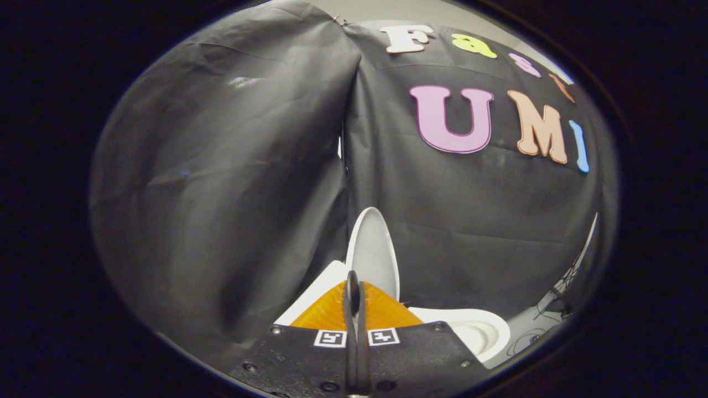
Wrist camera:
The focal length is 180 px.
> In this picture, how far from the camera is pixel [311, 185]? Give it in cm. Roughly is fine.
49 cm.
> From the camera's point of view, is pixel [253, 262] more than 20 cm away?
Yes.
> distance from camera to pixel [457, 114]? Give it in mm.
Approximately 489 mm.
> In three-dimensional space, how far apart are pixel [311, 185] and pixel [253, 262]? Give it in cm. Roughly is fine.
29 cm or so.
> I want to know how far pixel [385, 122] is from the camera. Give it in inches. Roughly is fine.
The depth is 23 in.
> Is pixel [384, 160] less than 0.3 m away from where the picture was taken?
No.
